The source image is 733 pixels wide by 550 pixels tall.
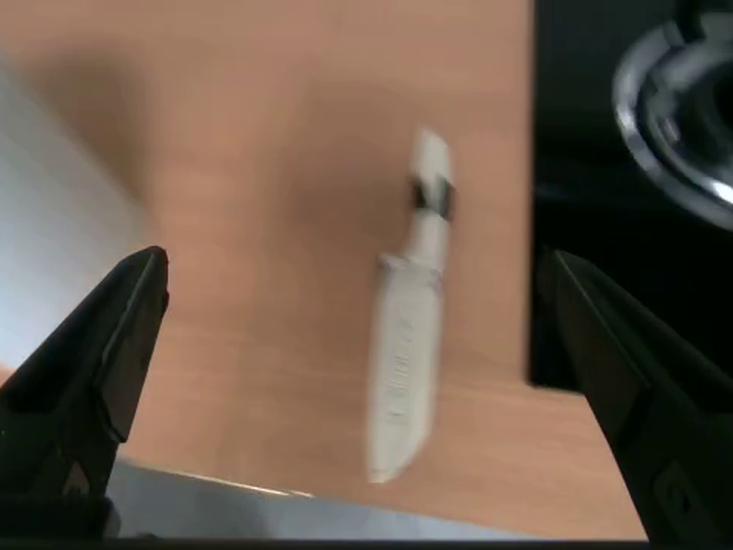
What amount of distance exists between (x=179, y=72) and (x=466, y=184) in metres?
0.295

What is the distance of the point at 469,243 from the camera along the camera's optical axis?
394mm

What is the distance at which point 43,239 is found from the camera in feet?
0.848

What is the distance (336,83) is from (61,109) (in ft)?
0.863

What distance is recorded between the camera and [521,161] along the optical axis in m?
0.428

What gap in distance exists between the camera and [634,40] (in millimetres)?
490

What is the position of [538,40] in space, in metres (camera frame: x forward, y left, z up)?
(0.490, -0.162, 0.223)

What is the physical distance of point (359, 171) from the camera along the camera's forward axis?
1.385 feet

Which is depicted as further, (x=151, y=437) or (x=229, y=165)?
(x=229, y=165)

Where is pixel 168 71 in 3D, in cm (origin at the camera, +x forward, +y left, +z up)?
(47.2, 19.4, 20.0)

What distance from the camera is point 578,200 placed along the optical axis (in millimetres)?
412

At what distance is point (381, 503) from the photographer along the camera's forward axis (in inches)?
12.45

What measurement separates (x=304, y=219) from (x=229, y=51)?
0.213 metres

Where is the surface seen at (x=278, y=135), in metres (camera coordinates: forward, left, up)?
(0.438, 0.078, 0.124)

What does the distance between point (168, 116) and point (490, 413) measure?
0.371 metres

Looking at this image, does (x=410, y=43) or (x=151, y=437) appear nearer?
(x=151, y=437)

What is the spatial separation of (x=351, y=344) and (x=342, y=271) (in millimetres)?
58

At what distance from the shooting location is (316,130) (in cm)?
44.0

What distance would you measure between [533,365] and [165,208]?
30.9 centimetres

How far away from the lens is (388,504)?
316mm

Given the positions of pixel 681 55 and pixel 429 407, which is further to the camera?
pixel 681 55
